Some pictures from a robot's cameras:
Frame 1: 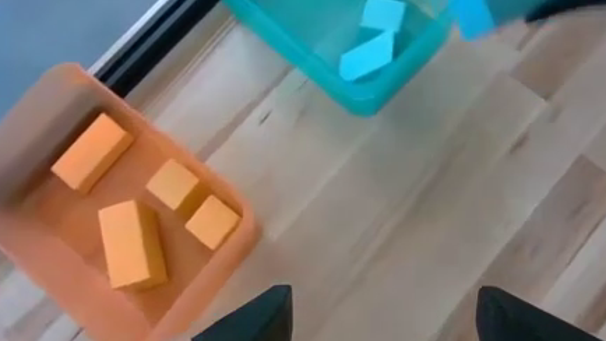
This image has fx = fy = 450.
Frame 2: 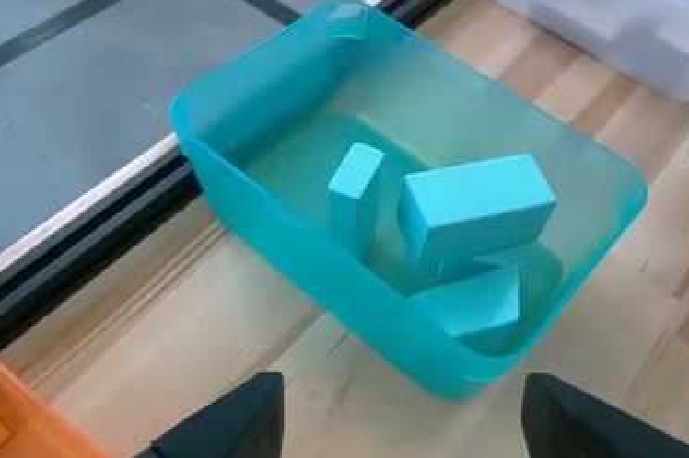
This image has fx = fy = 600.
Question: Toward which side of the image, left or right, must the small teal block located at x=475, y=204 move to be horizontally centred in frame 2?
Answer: left

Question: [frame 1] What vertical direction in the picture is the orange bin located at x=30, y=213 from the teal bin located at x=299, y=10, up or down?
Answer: down

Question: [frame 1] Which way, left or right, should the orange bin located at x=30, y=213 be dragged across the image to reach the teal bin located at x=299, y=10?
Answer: right

